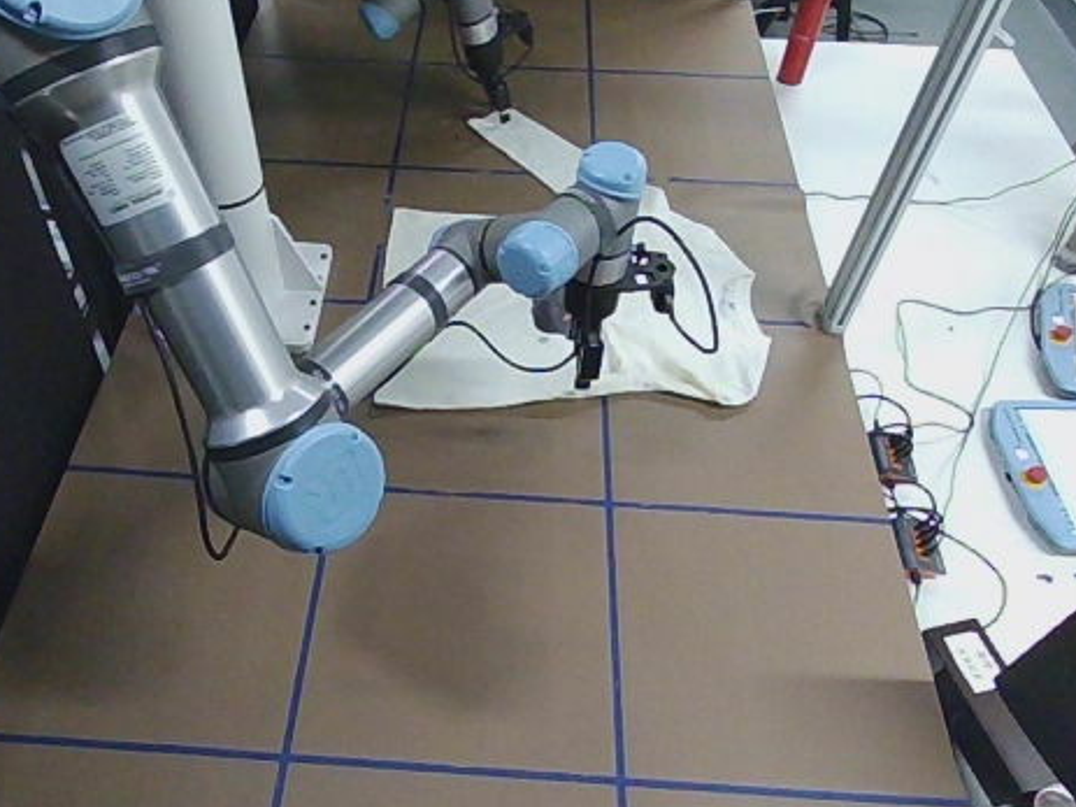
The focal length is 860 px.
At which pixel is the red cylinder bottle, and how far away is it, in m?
(812, 8), 1.948 m
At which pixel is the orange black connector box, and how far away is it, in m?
(891, 450), 1.383 m
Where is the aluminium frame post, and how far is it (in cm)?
(972, 29), 103.3 cm
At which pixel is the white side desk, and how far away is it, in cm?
(937, 315), 162.1 cm
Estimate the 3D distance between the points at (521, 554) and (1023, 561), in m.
0.782
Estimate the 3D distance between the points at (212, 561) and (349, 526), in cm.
49.5
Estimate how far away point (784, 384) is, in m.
1.373
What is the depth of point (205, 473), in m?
0.800
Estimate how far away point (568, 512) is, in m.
1.229
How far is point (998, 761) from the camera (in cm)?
108.0
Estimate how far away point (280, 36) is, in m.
2.022
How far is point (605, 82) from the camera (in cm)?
189.8
